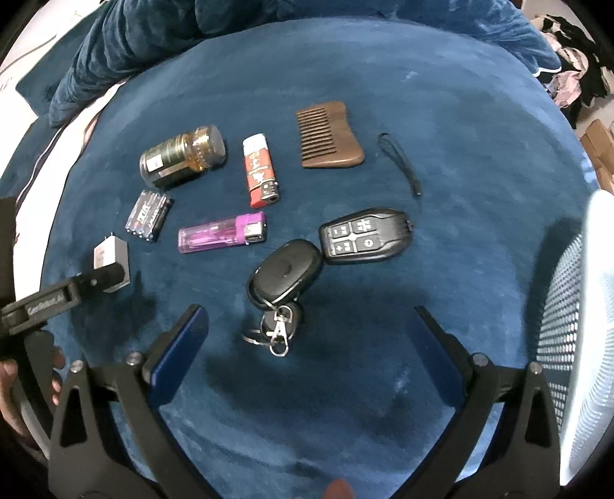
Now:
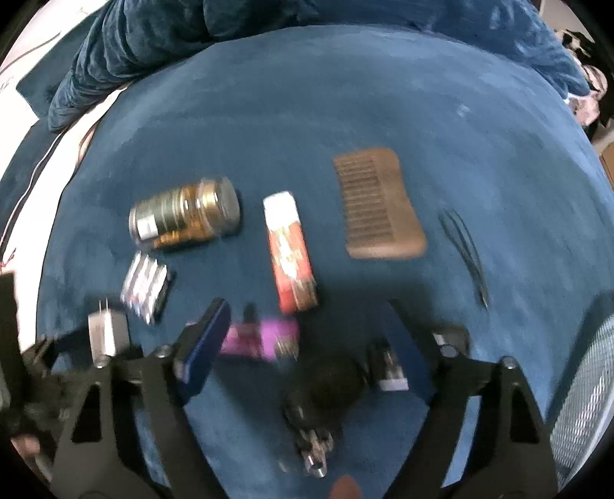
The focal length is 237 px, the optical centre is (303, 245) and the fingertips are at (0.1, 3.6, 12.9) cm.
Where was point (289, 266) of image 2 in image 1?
[258, 175]
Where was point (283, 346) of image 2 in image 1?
[251, 229]
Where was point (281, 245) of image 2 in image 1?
[253, 164]
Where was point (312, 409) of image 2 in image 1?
[275, 285]
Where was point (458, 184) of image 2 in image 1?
[396, 121]
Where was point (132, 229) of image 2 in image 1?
[143, 167]
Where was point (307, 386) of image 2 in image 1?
[270, 264]
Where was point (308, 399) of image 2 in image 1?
[271, 275]
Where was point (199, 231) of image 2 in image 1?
[194, 163]
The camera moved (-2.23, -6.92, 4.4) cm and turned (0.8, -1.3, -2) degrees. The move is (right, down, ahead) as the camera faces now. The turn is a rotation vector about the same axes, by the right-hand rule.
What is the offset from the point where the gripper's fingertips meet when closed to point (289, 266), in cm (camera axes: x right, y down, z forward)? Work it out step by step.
Same point in image 1: (258, 175)
Lens distortion: small
Without the rotation = (258, 175) rotated by (-0.8, 1.3, 2) degrees = (266, 177)
Parallax in y = 177 - 266 = -89 px
Pixels from centre = 177 - 245 = -68 px
Depth = (focal length * move down - pixels from centre * move ahead) / parallax = (237 * (-6.92) - (-68) * 4.4) / (-89) = (-1640.04 - (-299.2)) / (-89) = -1340.84 / (-89) = 15.1 cm
Right of the camera = (x - centre x) * depth / focal length = (289 - 303) * 15.1 / 237 = -0.9 cm
Down from the camera = (y - centre y) * depth / focal length = (266 - 245) * 15.1 / 237 = 1.3 cm
Offset = (right, down, depth) - fingertips = (-0.9, 1.3, 15.1) - (0.1, 3.6, 12.9) = (-1.0, -2.3, 2.2) cm
Would the fingertips close on that exact spot? no
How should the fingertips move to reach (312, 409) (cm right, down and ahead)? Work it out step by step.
Same point in image 1: (275, 285)
Lens distortion: too large to triangulate
Depth ≈ 11.1 cm
Right of the camera ≈ 0.5 cm
Down from the camera ≈ 9.4 cm
Offset = (right, down, depth) - fingertips = (0.5, 9.4, 11.1) - (0.1, 3.6, 12.9) = (0.4, 5.8, -1.8) cm
Would the fingertips close on that exact spot? no
